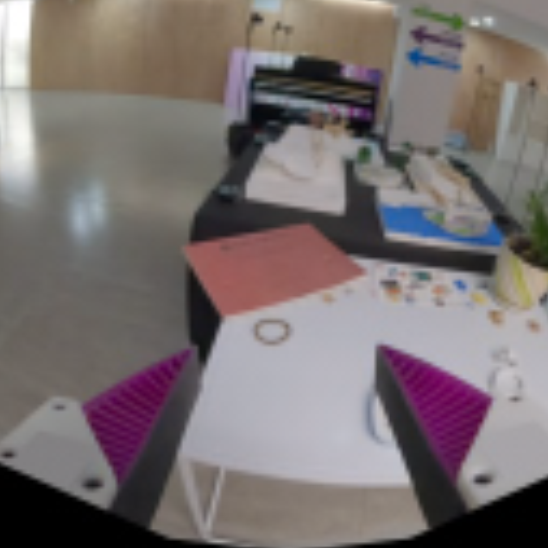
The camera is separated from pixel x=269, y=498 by 1.2 m.
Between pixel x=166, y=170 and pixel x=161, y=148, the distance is 0.6 m.
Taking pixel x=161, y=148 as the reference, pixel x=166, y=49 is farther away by 1.5 m.
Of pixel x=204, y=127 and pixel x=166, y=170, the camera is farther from pixel x=204, y=127.
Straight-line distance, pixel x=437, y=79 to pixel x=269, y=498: 3.8 m.
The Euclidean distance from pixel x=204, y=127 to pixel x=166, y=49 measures 2.0 m.
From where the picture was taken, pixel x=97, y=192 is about 2.9 m away.
